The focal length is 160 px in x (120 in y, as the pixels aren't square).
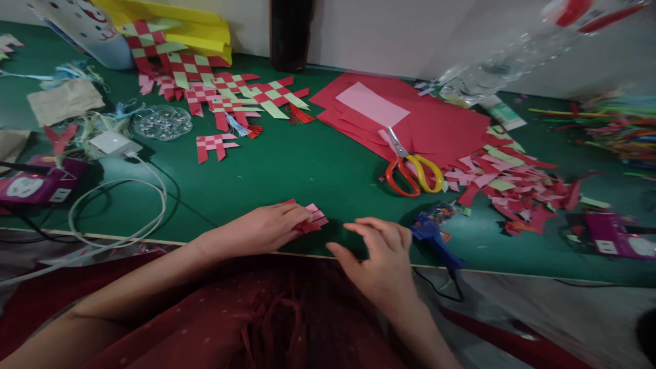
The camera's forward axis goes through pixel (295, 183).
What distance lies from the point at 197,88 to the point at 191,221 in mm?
365

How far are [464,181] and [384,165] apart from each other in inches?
6.74

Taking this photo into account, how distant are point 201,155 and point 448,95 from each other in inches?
23.02

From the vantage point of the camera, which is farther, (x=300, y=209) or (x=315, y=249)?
(x=315, y=249)

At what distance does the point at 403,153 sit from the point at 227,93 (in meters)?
0.406

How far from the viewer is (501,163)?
33.0 centimetres

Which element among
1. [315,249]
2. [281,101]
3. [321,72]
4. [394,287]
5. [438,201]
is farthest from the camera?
[321,72]

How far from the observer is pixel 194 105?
1.098ft

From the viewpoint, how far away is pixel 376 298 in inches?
7.14

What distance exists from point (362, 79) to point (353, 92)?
6.2 centimetres

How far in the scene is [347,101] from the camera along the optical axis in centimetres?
36.7

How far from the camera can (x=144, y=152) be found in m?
0.298

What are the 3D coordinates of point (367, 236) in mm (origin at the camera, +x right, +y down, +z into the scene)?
(91, 89, 203)

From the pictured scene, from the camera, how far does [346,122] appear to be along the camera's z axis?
1.143 ft

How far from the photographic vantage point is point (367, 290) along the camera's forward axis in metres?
0.186

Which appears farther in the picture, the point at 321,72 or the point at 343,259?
the point at 321,72

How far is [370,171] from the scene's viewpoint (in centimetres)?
31.7

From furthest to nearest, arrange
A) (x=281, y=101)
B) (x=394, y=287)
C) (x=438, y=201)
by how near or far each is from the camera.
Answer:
(x=281, y=101) → (x=438, y=201) → (x=394, y=287)

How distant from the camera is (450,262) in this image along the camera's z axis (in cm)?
25.5

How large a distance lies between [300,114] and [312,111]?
1.25 inches

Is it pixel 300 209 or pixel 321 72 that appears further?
pixel 321 72

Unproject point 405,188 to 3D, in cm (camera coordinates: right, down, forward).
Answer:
(21.3, 1.4, 30.9)

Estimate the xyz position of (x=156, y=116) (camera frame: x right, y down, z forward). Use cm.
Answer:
(-27.8, -17.5, 32.0)
